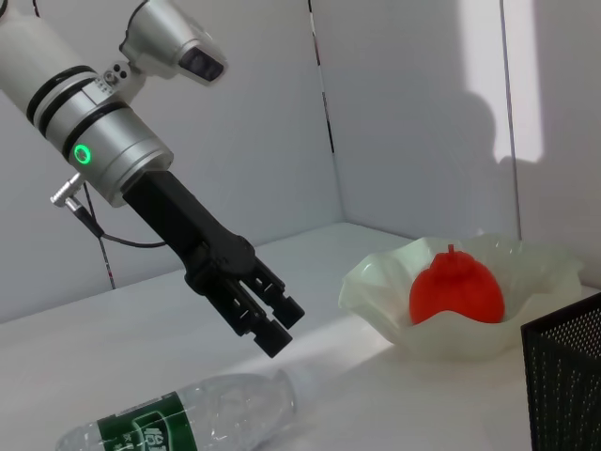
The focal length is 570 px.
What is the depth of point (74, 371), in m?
0.602
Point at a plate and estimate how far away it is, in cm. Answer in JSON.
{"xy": [375, 292], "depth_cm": 58.0}
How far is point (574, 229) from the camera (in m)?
0.578
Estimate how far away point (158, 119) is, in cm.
85.0
